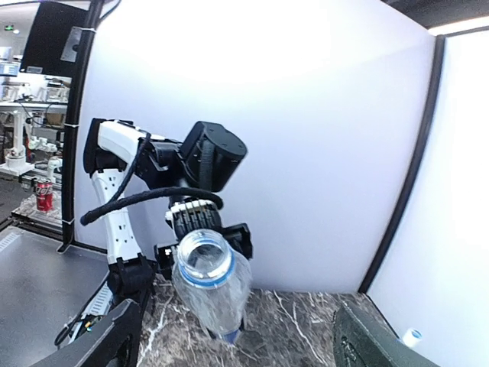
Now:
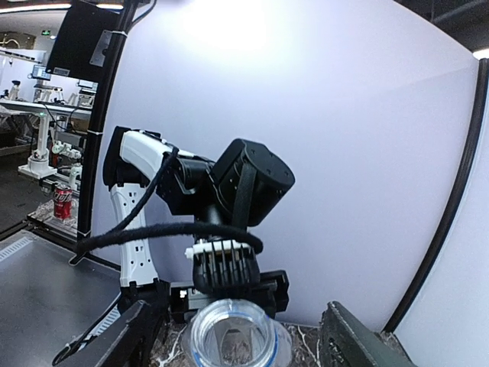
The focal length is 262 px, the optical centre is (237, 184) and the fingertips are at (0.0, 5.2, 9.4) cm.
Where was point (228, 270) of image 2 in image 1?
[198, 219]
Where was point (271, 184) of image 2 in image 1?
[227, 155]
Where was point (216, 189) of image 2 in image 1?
[184, 164]
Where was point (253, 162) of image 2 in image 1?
[211, 139]
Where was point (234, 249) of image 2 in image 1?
[201, 206]
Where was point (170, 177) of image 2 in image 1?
[146, 158]
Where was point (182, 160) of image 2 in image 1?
[154, 143]
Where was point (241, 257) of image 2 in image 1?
[206, 209]
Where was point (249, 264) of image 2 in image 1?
[212, 213]
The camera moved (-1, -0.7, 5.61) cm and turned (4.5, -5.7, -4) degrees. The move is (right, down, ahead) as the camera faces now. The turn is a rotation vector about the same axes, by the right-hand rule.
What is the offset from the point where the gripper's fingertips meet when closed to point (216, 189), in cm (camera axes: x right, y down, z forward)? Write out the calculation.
Match in image 1: (184, 164)
Lens distortion: small
Corrected for the turn = (184, 164) rotated by (-4.5, 5.7, 4) degrees = (212, 182)
Parallax in y = 182 - 189 = -7 px, too small to triangulate
Estimated depth: about 26.0 cm
Right of the camera = (x - centre x) * depth / focal length = (216 - 237) * 26.0 / 262 = -2.1 cm
Down from the camera = (y - centre y) * depth / focal length = (189 - 184) * 26.0 / 262 = 0.5 cm
Offset = (right, down, depth) - fingertips = (-2.1, 0.5, 26.0) - (0.0, 5.2, 9.4) = (-2.1, -4.7, 16.6) cm
Would the fingertips close on that exact spot? no
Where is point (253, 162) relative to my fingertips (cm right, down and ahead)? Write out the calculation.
Match in image 1: (211, 139)
Lens distortion: small
Corrected for the turn = (211, 139) rotated by (-4.5, 5.7, 4) degrees = (240, 159)
Parallax in x = 240 - 253 = -13 px
Pixels from centre = 240 - 237 = 3 px
Depth = (focal length * move right - pixels from centre * move ahead) / parallax = (262 * (-1) - 3 * 5.61) / (-13) = (-262 - 16.83) / (-13) = -278.83 / (-13) = 21.4 cm
Right of the camera = (x - centre x) * depth / focal length = (253 - 237) * 21.4 / 262 = 1.3 cm
Down from the camera = (y - centre y) * depth / focal length = (162 - 184) * 21.4 / 262 = -1.8 cm
Offset = (right, down, depth) - fingertips = (1.3, -1.8, 21.4) - (0.0, 5.2, 9.4) = (1.3, -7.0, 12.0) cm
Would the fingertips close on that exact spot? no
